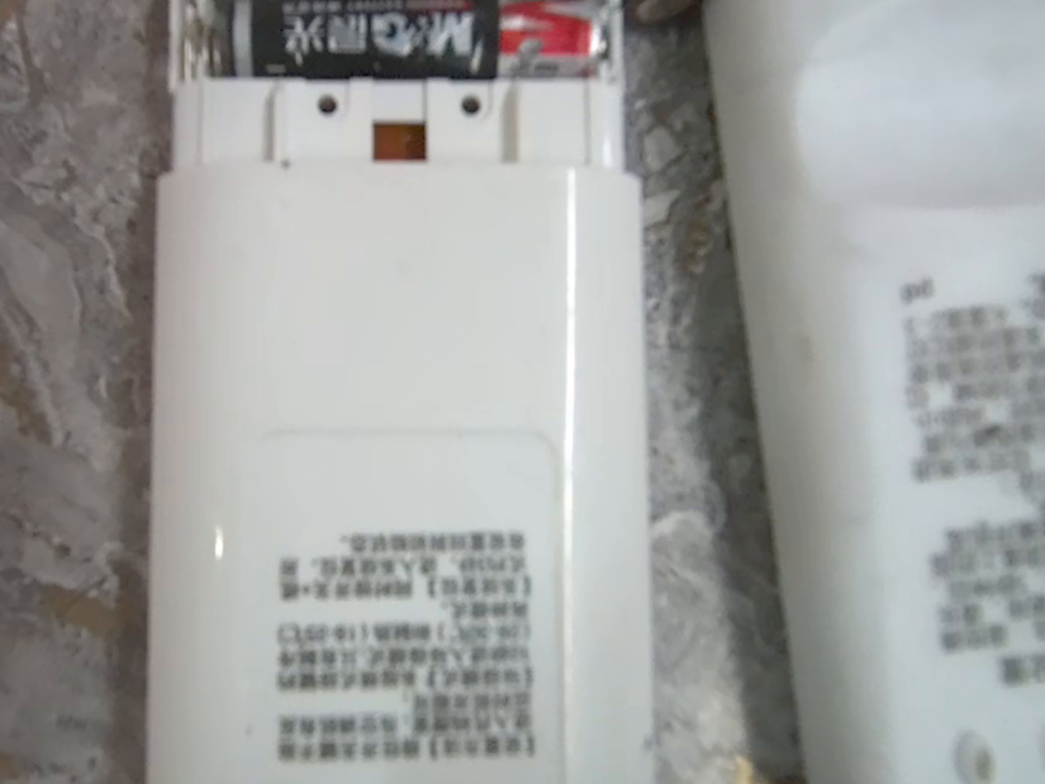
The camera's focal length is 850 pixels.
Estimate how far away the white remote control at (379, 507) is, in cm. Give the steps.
Actual span ≈ 5.1 cm
Endpoints: (152, 507), (646, 507)
Apparent span = 646 - 152 = 494 px
Depth = focal length × actual span / apparent span = 850 × 5.1 / 494 = 8.8 cm
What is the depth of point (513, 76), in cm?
9.6
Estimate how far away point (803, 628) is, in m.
0.093
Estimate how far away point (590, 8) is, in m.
0.097
